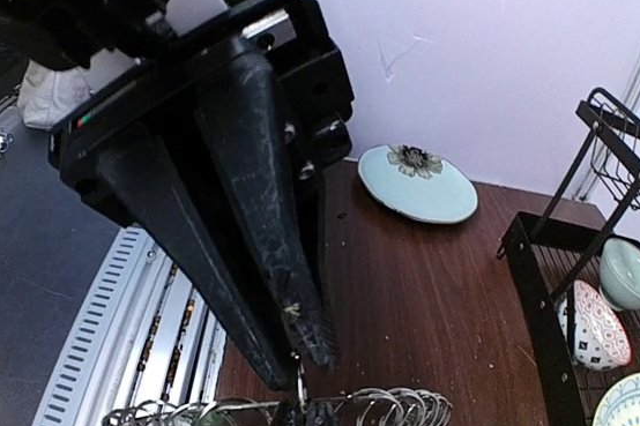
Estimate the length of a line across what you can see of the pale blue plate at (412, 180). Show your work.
Physical size ~ 19.6 cm
Edges: (361, 156), (473, 211)
Size in pixels = sqrt((473 - 361)**2 + (211 - 156)**2) = 125 px
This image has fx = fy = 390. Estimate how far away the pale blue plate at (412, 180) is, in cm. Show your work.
Depth = focal length * physical size / size in pixels = 390 * 19.6 / 125 = 61.2 cm
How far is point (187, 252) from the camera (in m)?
0.090
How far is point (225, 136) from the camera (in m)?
0.092
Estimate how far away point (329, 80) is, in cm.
12.6
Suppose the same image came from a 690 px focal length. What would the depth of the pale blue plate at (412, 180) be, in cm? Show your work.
Depth = focal length * physical size / size in pixels = 690 * 19.6 / 125 = 108.2 cm
